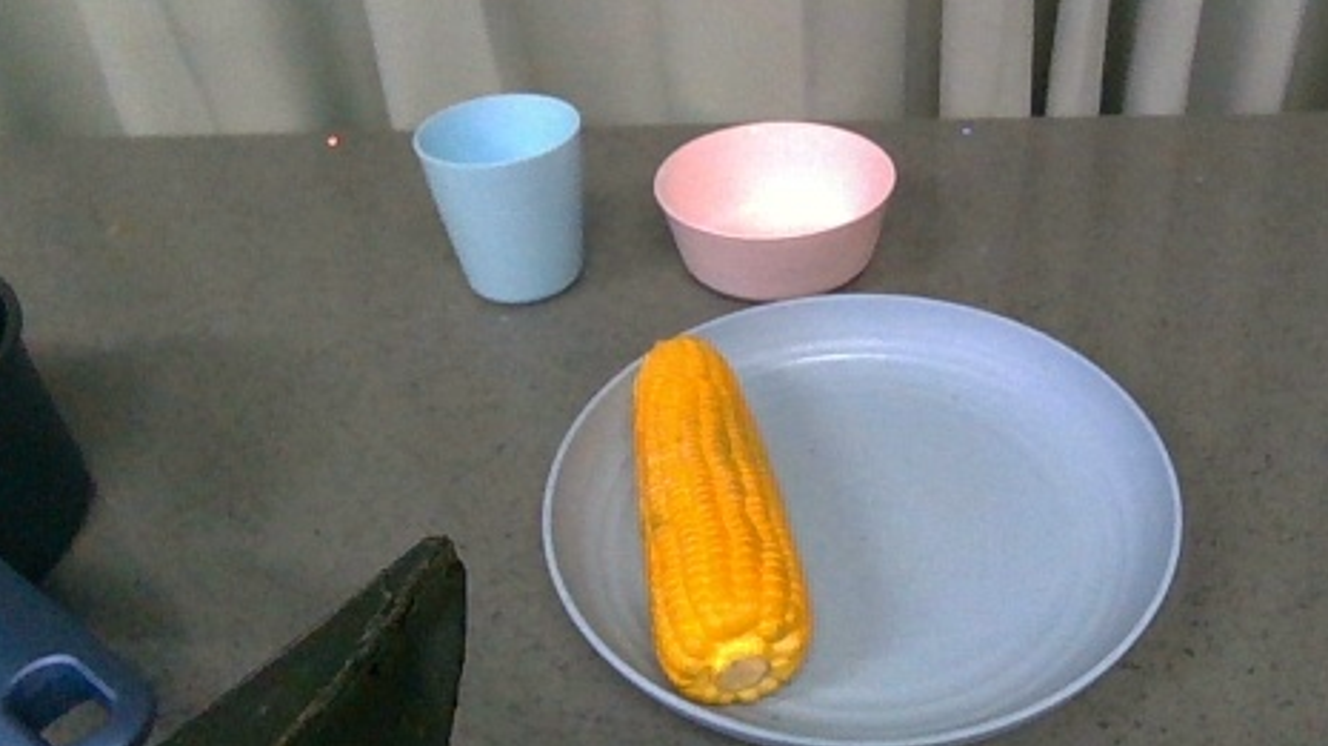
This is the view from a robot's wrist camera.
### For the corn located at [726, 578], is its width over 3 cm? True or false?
true

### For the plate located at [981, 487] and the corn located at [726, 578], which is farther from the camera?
the plate

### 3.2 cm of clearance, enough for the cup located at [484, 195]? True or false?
false

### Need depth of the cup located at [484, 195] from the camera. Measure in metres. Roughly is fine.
roughly 0.50 m

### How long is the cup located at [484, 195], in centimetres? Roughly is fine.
roughly 10 cm

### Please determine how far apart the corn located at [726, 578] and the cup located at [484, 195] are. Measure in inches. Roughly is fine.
roughly 10 in

